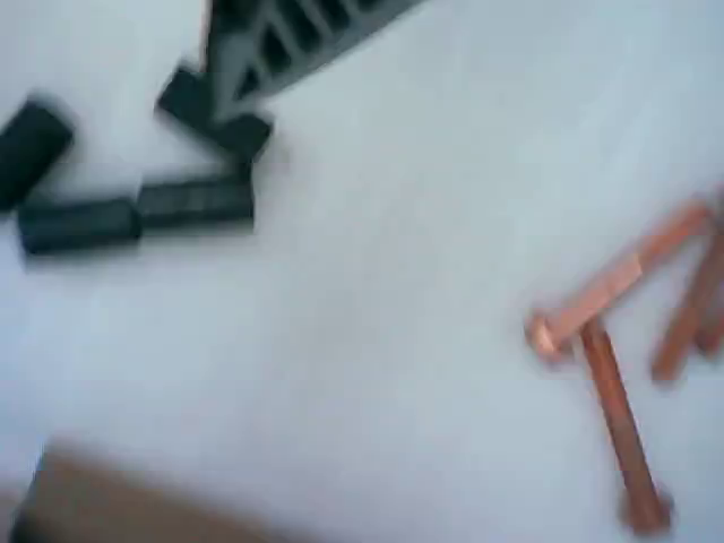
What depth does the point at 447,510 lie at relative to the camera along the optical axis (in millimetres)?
305

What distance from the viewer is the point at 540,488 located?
30.7cm

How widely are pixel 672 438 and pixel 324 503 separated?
0.216 meters

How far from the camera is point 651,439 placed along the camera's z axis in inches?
12.43

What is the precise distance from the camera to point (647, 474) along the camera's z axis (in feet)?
0.998

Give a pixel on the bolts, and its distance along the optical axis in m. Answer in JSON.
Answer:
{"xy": [618, 424], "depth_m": 0.313}

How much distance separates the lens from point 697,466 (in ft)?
1.016

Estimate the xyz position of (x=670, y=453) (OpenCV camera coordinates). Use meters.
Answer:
(0.191, 0.115, 0.313)

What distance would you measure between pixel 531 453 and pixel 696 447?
0.101 metres

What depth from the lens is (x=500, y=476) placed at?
31.0 centimetres

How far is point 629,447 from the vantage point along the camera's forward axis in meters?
0.309

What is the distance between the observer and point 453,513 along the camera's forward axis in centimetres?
30.4

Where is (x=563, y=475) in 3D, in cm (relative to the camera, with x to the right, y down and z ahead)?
(12.5, 12.7, 30.9)
